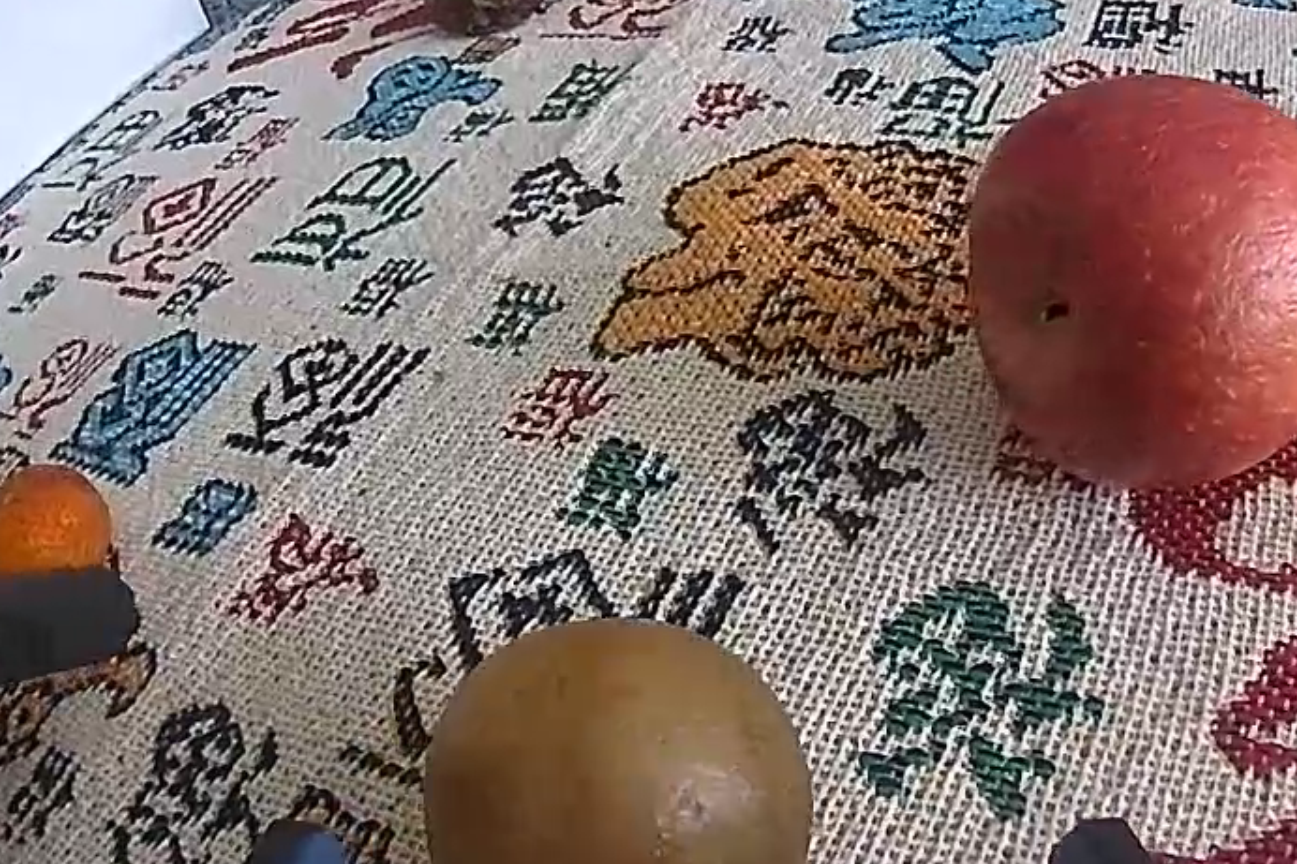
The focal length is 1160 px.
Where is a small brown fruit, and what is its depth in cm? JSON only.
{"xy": [615, 780], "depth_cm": 12.1}
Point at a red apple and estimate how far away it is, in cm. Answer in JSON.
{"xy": [1166, 272], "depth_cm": 14.2}
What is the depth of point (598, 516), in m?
0.207
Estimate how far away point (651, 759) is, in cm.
12.2
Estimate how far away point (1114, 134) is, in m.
0.149
